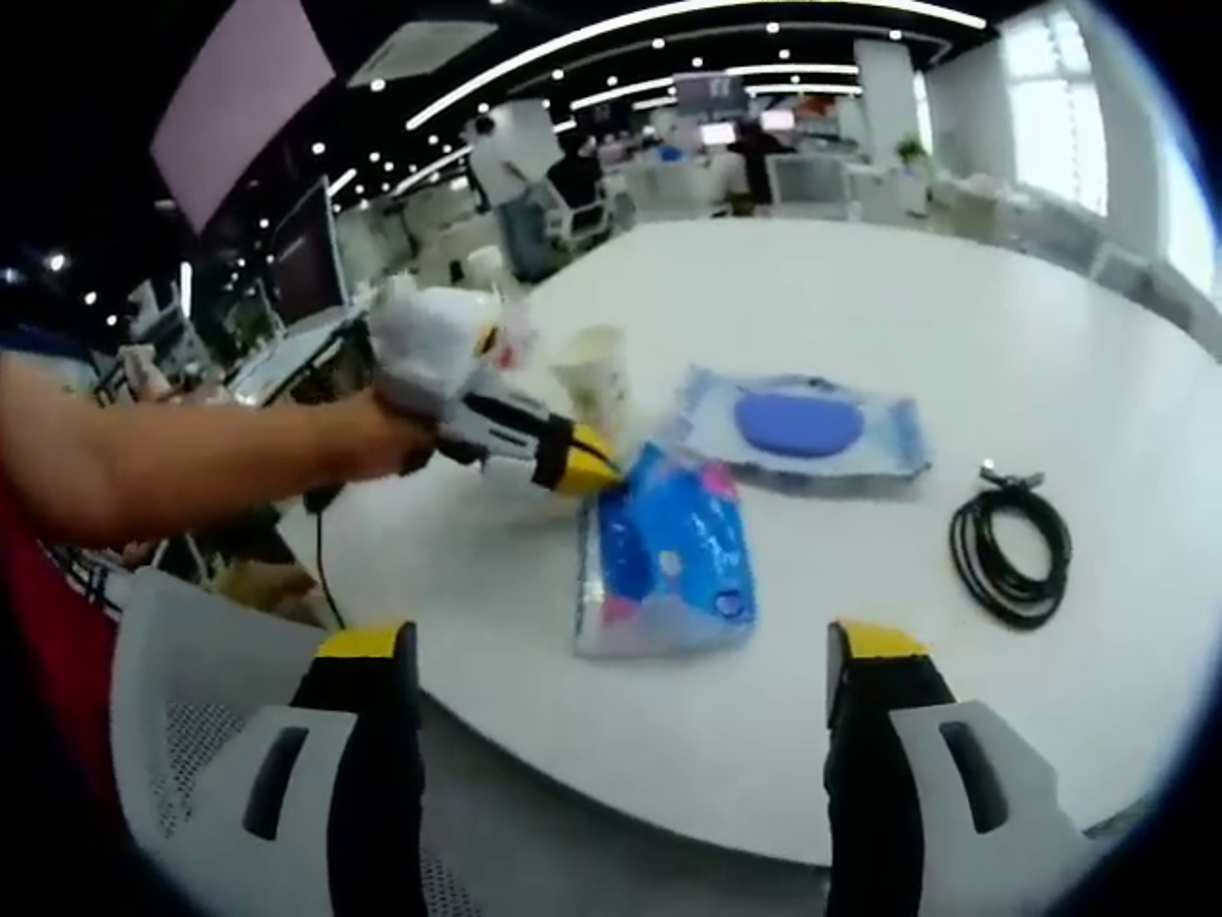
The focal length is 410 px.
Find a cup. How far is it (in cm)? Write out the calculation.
Pixel: (592, 373)
Edge pixels: (567, 389), (626, 385)
Size in the image = √((626 - 567)² + (389 - 385)²) = 59 px
Actual size ≈ 4.9 cm
Depth = focal length · actual size / size in the image = 410 · 4.9 / 59 = 34.1 cm
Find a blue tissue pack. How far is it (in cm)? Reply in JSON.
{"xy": [669, 587], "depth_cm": 21.1}
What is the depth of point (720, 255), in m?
0.71
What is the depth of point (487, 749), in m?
0.18
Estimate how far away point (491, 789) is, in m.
0.16
